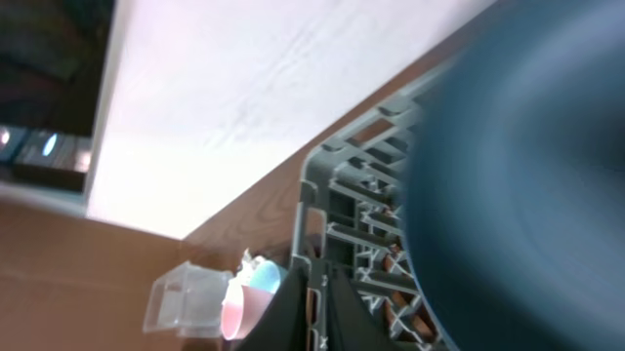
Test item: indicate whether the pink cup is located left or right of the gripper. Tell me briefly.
Left, I think.

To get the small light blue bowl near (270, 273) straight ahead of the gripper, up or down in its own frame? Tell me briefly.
Move the gripper down.

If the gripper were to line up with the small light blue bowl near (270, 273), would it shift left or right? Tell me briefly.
Going by the photo, left.

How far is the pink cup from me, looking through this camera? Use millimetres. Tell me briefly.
Roughly 441 mm from the viewpoint.

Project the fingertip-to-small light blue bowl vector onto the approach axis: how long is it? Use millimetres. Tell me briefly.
About 323 mm along the axis.

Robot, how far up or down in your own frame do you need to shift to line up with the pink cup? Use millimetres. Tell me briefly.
It's 274 mm down.

